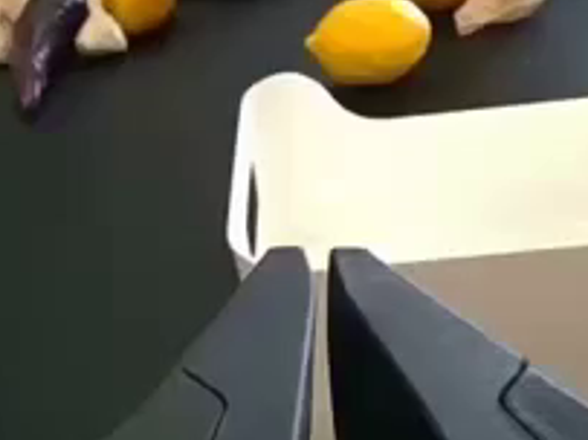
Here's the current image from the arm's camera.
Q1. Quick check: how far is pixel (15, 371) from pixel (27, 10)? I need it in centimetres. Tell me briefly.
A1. Close to 38.9 cm.

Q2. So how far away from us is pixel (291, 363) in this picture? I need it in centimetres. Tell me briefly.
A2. Roughly 7.8 cm.

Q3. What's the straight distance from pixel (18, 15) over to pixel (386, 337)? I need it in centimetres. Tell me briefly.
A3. About 68.1 cm apart.

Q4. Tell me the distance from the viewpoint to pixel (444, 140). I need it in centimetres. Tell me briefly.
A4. Looks like 37.8 cm.

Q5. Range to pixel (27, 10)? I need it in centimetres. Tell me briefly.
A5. Roughly 69.3 cm.

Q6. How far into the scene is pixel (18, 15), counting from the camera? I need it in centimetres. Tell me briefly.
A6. About 70.7 cm from the camera.

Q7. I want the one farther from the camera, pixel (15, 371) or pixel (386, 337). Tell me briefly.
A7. The more distant is pixel (15, 371).

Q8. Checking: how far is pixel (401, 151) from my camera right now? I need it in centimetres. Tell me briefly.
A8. 38.0 cm, roughly.

